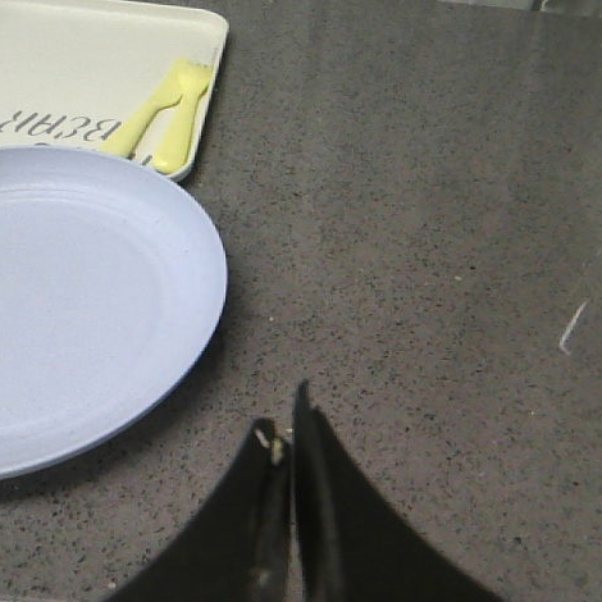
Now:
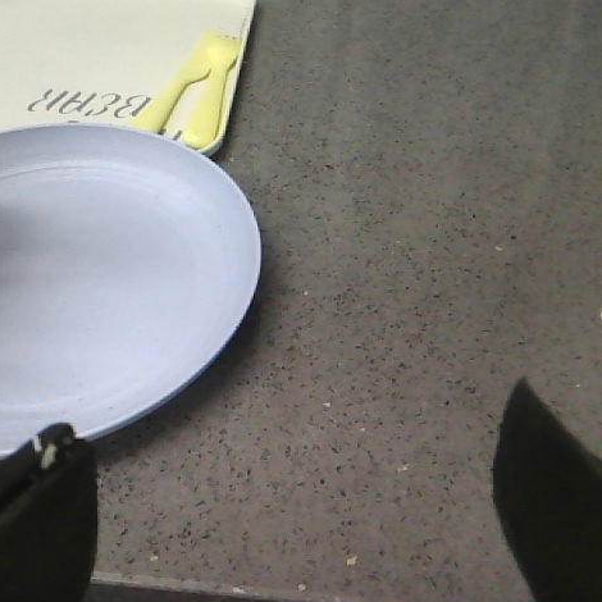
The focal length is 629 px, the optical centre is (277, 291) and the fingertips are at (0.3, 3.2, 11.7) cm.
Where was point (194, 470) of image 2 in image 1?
[154, 496]
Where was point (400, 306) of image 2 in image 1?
[363, 333]
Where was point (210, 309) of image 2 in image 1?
[175, 334]
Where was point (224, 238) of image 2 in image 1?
[191, 263]
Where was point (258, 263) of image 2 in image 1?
[224, 289]
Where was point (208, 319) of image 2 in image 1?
[172, 345]
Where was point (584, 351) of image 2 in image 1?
[539, 380]
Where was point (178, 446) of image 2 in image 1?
[139, 471]
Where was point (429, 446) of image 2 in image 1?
[389, 472]
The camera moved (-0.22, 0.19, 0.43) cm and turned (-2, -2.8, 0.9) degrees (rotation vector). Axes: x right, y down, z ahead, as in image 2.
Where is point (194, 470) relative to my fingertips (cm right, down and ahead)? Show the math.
Match in image 1: (154, 496)
Lens distortion: small
Corrected for the turn = (154, 496) rotated by (2, 2.8, -0.9) degrees = (190, 472)
Parallax in x = 190 − 194 = -4 px, too small to triangulate
Estimated depth ≈ 28.3 cm
Right of the camera = (x − centre x) × depth / focal length = (194 − 277) × 28.3 / 629 = -3.7 cm
Down from the camera = (y − centre y) × depth / focal length = (470 − 291) × 28.3 / 629 = 8.1 cm
From the fingertips = (right, down, depth) − fingertips = (-3.7, 8.1, 28.3) − (0.3, 3.2, 11.7) = (-4.0, 4.9, 16.6) cm
Between the fingers? no
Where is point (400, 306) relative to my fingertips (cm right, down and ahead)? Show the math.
Match in image 1: (363, 333)
Lens distortion: small
Corrected for the turn = (363, 333) rotated by (2, 2.8, -0.9) degrees = (395, 310)
Parallax in x = 395 − 400 = -5 px, too small to triangulate
Estimated depth ≈ 34.8 cm
Right of the camera = (x − centre x) × depth / focal length = (400 − 277) × 34.8 / 629 = 6.8 cm
Down from the camera = (y − centre y) × depth / focal length = (306 − 291) × 34.8 / 629 = 0.8 cm
From the fingertips = (right, down, depth) − fingertips = (6.8, 0.8, 34.8) − (0.3, 3.2, 11.7) = (6.5, -2.4, 23.1) cm
Between the fingers? no
